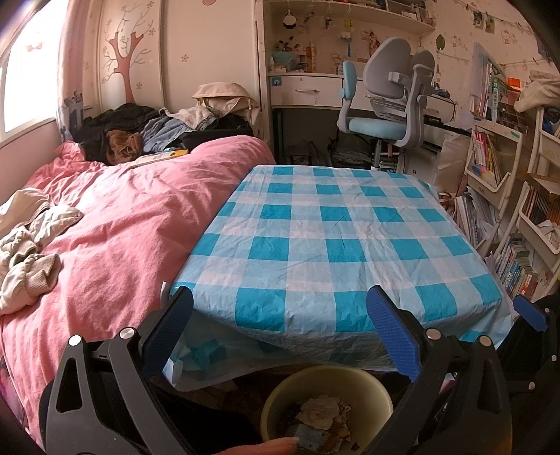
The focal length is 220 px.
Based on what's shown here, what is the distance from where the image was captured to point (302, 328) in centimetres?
21.6

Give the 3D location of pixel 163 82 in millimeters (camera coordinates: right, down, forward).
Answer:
(-703, -889, 960)

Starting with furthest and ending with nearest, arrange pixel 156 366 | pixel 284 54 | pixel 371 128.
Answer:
1. pixel 284 54
2. pixel 371 128
3. pixel 156 366

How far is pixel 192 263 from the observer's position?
0.283 m

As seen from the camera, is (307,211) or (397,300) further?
(307,211)

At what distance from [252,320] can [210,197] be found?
0.901 feet

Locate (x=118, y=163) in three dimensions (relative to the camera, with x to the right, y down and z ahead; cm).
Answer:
(-78.2, -31.3, 80.3)

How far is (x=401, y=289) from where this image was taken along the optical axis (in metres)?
0.233

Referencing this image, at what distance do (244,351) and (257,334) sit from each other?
0.071m

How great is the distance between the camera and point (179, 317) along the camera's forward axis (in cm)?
9.1

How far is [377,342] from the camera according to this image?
0.695ft

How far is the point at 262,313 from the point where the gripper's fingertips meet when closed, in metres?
0.111

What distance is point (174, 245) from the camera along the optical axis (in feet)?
0.963

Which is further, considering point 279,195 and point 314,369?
point 279,195

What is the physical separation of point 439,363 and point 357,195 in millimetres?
445

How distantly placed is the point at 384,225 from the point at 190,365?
1.228ft

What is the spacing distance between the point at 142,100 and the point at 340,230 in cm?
142.4

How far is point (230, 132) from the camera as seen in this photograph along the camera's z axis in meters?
0.829

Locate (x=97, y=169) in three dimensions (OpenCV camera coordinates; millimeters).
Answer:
(-807, -259, 683)

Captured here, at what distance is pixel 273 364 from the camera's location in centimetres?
29.4

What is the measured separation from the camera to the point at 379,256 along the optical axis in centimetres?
29.0

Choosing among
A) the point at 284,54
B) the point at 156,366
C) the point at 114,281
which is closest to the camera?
the point at 156,366

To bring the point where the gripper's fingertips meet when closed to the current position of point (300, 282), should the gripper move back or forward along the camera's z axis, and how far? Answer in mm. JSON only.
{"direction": "forward", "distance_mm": 124}

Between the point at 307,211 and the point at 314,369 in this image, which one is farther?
the point at 307,211

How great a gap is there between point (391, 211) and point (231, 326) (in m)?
0.360

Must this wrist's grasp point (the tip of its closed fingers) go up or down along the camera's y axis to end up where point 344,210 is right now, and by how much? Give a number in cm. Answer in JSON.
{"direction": "up", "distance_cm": 6.9}

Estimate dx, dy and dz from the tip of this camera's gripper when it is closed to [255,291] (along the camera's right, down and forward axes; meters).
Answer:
(-0.026, 0.039, 0.112)
